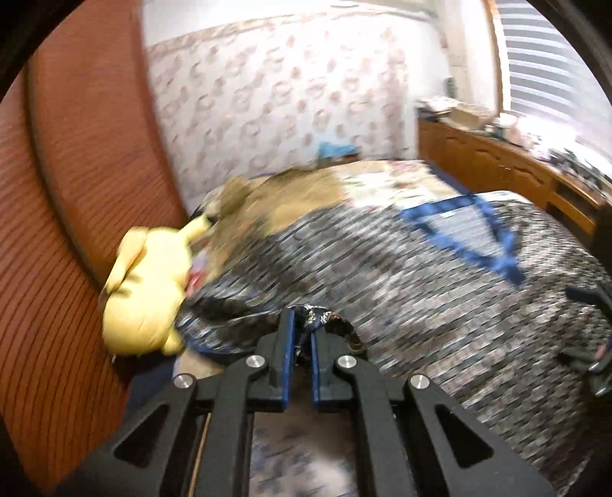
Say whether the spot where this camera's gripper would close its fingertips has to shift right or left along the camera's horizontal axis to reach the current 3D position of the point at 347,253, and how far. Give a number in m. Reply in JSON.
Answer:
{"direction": "right", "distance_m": 0.043}

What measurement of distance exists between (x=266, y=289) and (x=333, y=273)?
0.063 m

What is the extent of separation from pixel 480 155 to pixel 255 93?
1788 mm

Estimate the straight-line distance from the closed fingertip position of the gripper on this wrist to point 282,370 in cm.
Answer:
6.1

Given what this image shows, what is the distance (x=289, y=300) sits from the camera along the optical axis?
20.0 cm

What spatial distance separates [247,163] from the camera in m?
1.887

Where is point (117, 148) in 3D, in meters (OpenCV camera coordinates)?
(-0.654, -0.366, 0.564)

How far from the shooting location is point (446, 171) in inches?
66.02

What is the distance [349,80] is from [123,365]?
228.9 cm

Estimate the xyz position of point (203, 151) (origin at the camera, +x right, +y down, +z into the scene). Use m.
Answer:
(-0.867, -0.877, 1.752)

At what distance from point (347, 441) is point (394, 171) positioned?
136.3 centimetres

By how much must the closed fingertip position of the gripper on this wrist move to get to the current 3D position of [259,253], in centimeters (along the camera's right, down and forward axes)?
(-4.7, -3.5, 11.3)

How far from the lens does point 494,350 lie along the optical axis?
0.524 ft

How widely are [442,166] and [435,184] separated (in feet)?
3.006

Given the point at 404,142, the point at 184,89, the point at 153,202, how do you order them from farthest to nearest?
the point at 404,142 > the point at 184,89 > the point at 153,202

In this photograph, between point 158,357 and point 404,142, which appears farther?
point 404,142

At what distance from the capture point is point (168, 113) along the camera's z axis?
1.467 m

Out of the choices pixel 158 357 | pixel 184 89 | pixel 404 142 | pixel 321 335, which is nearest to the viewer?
pixel 321 335

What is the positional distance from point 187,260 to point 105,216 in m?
0.311

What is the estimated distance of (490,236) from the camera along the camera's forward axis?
29.4 centimetres

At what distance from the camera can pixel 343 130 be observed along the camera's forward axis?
1839mm

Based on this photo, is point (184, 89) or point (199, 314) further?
point (184, 89)

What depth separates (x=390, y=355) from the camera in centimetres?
18.4

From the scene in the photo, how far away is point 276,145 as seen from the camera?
184.2 cm

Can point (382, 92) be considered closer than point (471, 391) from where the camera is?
No

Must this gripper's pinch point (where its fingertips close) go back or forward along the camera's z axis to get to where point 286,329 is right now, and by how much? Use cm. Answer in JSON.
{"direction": "back", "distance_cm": 4.0}

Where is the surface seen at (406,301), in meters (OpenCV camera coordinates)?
(0.105, 0.050, 0.221)
